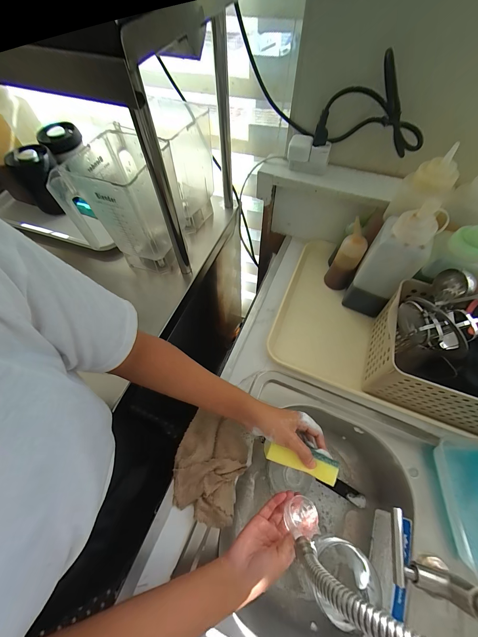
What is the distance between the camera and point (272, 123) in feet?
1.944

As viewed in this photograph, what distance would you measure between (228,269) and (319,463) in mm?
794

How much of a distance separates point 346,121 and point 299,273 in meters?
0.293

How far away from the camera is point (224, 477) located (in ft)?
1.247

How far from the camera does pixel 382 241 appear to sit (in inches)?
15.75

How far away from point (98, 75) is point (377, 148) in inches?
18.64

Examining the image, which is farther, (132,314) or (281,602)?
(281,602)

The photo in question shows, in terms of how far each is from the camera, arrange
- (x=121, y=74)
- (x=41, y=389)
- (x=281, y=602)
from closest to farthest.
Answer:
(x=41, y=389) < (x=121, y=74) < (x=281, y=602)

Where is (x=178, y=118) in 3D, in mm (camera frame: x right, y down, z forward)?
(-132, -441, 549)

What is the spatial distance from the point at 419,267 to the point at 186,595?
540 millimetres

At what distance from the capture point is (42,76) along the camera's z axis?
0.253m

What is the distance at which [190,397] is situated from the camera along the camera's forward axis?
14.46 inches

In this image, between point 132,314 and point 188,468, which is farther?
point 188,468

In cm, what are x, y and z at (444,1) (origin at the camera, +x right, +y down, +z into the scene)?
(25.4, -39.2, 30.8)

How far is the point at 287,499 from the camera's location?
372 millimetres

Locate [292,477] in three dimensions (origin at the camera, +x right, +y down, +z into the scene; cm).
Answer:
(9.9, 29.6, 46.3)

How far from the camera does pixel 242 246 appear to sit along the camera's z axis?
3.177 ft

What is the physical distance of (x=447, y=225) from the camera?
1.237ft

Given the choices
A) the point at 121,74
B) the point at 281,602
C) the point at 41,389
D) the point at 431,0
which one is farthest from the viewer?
the point at 281,602

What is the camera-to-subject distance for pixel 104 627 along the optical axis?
25.0 centimetres

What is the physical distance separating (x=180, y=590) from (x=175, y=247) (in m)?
0.527

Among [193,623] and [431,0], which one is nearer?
[193,623]

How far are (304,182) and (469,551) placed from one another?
2.059 ft
